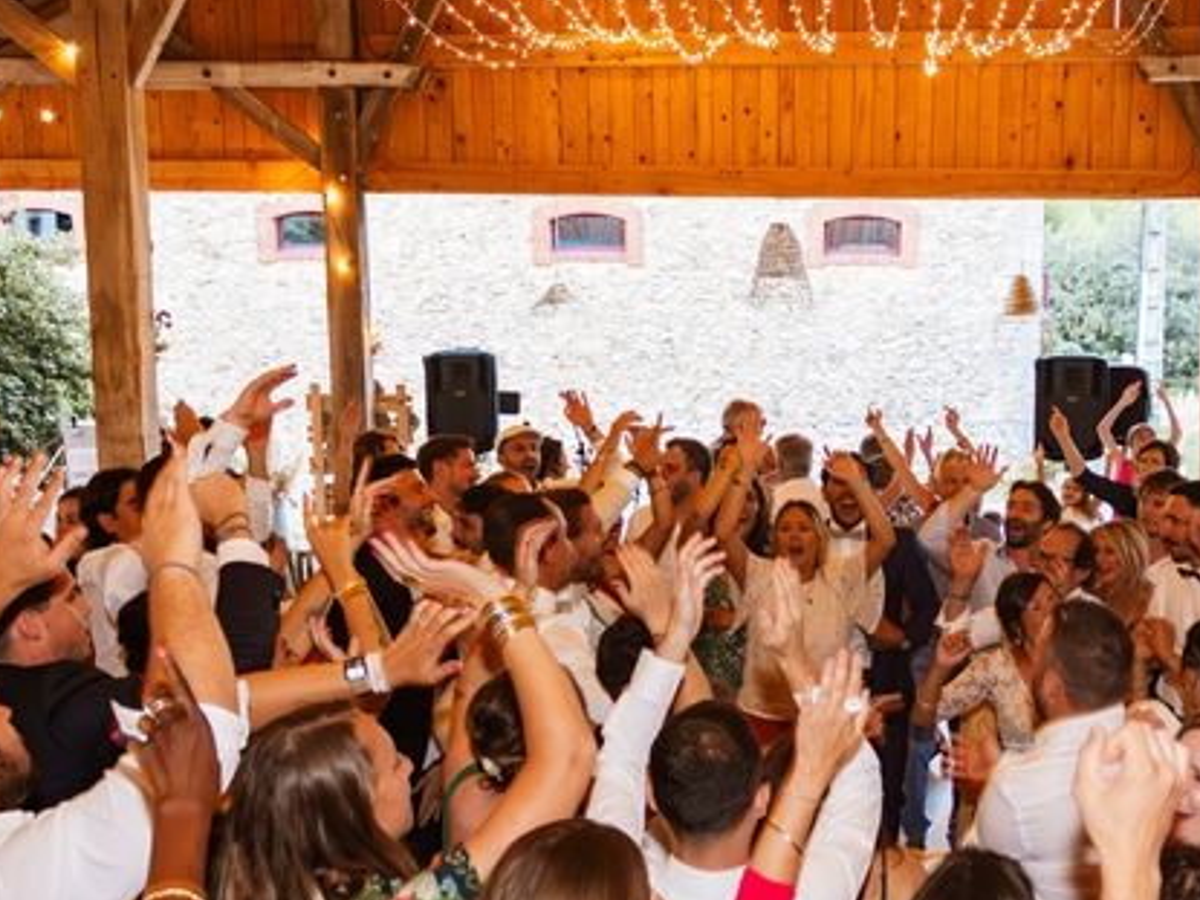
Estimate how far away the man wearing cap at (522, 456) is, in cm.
693.4
